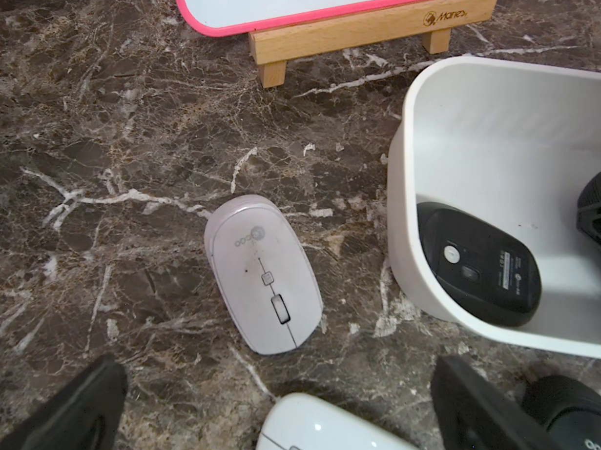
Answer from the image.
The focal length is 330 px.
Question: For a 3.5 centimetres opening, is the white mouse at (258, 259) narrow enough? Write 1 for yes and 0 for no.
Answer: 0

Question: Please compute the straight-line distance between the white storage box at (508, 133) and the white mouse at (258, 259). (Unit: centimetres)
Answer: Approx. 22.3 centimetres.

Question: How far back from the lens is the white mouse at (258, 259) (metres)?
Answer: Approx. 0.201 metres.

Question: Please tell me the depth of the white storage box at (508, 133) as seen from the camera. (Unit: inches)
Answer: Approx. 10.4 inches.

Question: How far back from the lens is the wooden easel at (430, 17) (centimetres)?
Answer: Approx. 24.3 centimetres.

